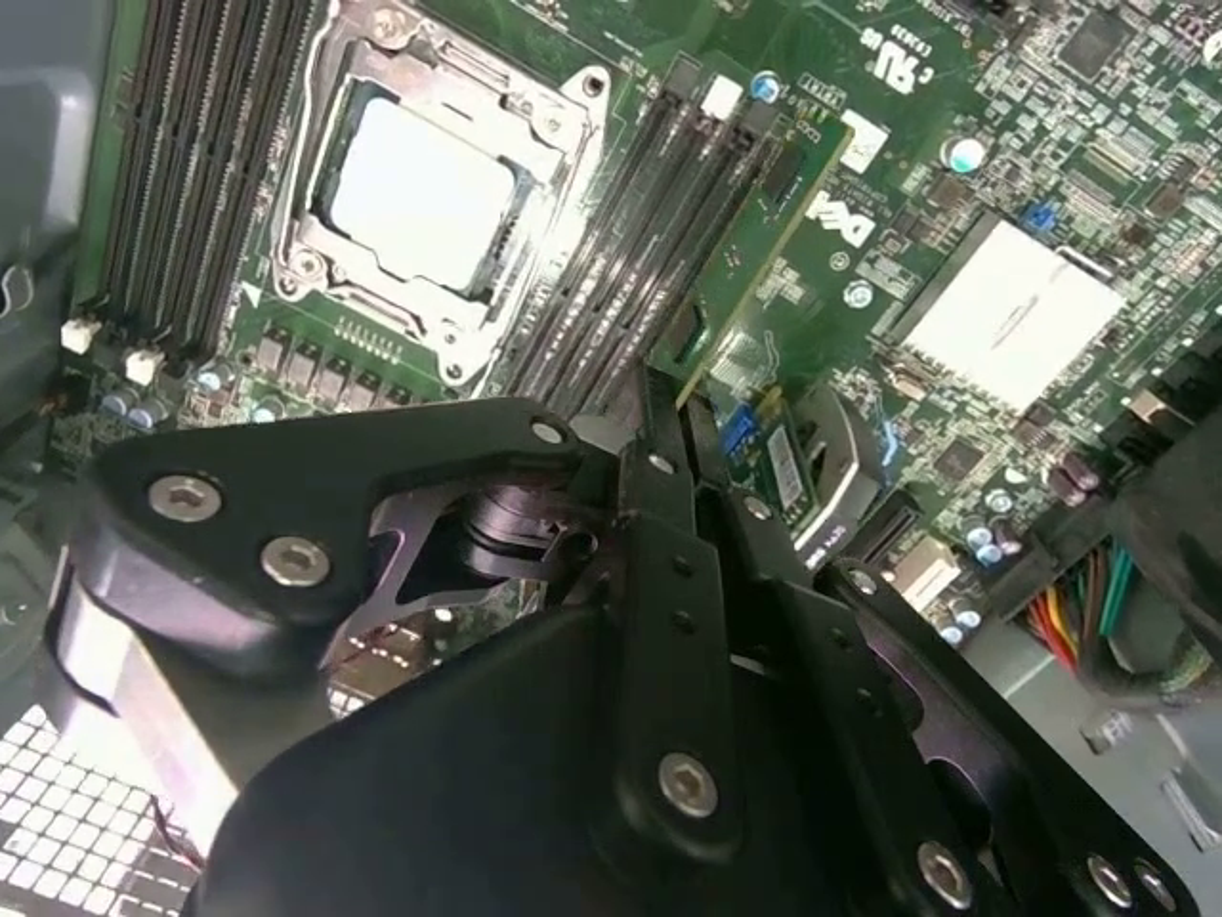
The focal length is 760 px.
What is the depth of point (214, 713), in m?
0.07
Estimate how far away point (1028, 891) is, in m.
0.08
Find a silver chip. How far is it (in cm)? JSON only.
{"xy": [422, 191], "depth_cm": 20.6}
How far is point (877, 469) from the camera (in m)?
0.18
